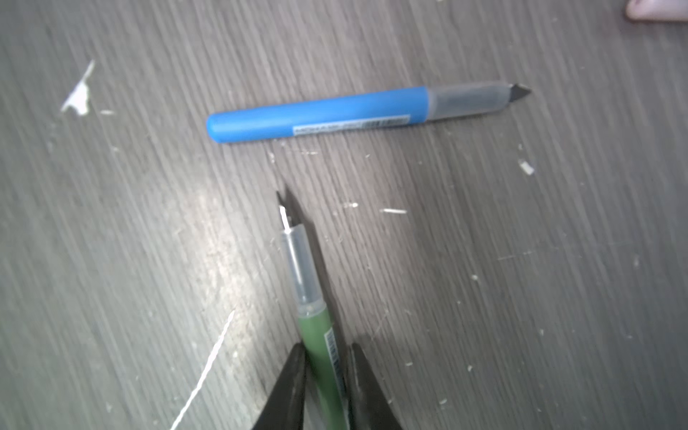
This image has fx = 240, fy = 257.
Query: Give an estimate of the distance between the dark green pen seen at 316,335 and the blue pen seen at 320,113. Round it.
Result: Looks like 8 centimeters.
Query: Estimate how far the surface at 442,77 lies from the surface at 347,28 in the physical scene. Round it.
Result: Just about 4 centimeters.
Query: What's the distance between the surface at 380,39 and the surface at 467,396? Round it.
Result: approx 14 centimeters
